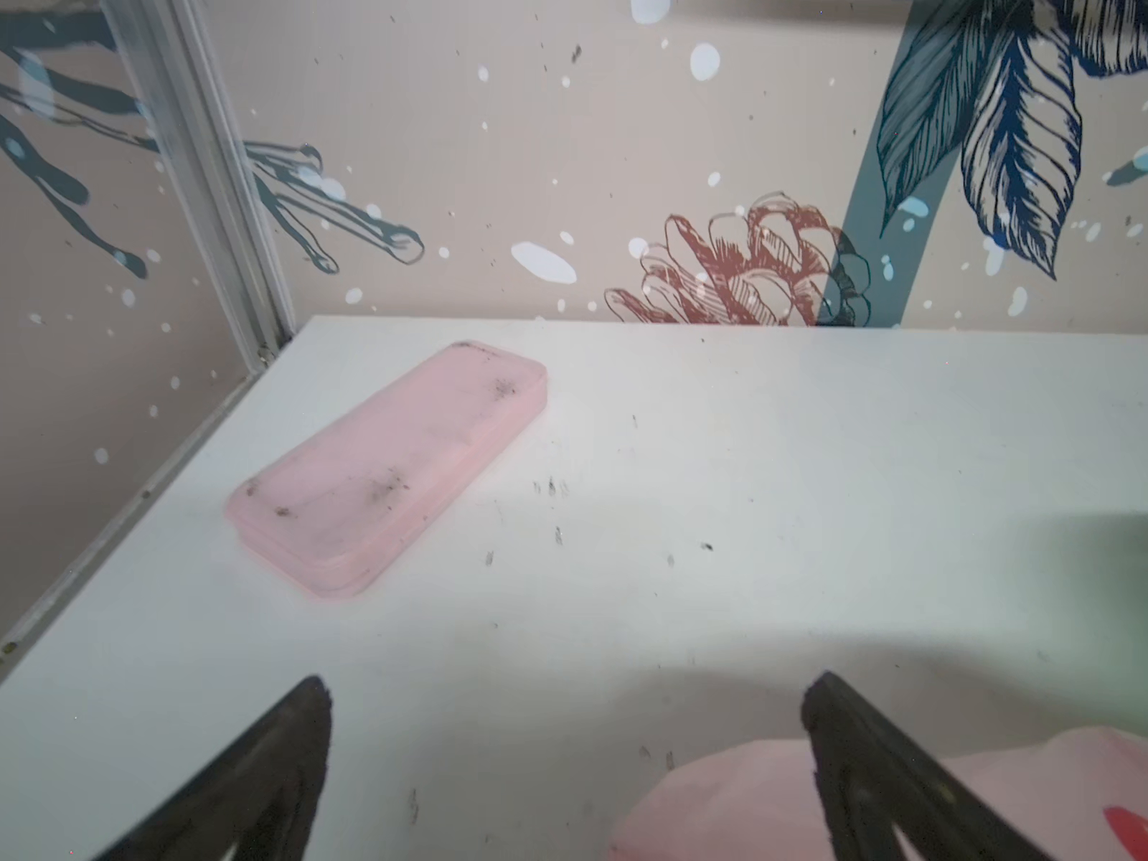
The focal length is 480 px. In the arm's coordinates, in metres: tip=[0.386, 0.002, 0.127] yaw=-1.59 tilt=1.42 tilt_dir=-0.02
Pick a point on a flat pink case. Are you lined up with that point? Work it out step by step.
Flat pink case: at (387, 461)
Where the gripper would land if lowered straight down: below the picture
Offset right in the picture ≈ -0.097 m
Offset up in the picture ≈ 0.165 m
Picture right, in the arm's axes = (cos(yaw), sin(yaw)) = (cos(-1.59), sin(-1.59)) = (-0.019, -1.000)
Picture up, in the arm's axes = (-sin(yaw), cos(yaw)) = (1.000, -0.019)
Move = offset right * picture right + offset up * picture up = -0.097 * (-0.019, -1.000) + 0.165 * (1.000, -0.019) = (0.167, 0.094) m
Goal = tip + move = (0.386, 0.002) + (0.167, 0.094) = (0.553, 0.096) m
Distance to move = sqrt(0.167^2 + 0.094^2) = 0.192 m
Lined up (within 0.02 m)? 0.192 >= 0.02, so no
